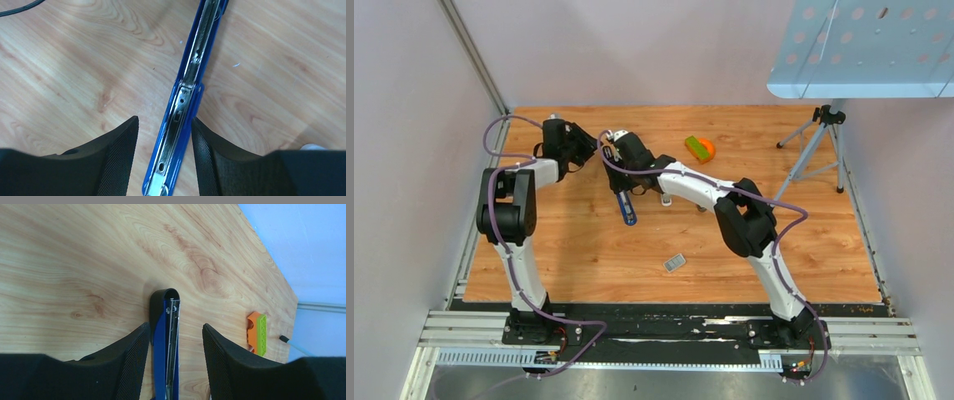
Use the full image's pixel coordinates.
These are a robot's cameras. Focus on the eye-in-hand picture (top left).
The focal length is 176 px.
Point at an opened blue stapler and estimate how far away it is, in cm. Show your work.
Location: (195, 61)
Endpoints: (171, 93), (199, 102)
Apparent size = √((199 − 171)² + (102 − 93)²) = 29 px
True size ≈ 3.0 cm
Depth = focal length × true size ÷ apparent size = 176 × 3.0 ÷ 29 = 18.2 cm
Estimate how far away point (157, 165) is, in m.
0.18
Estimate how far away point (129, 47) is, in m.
0.21
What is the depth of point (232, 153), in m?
0.07
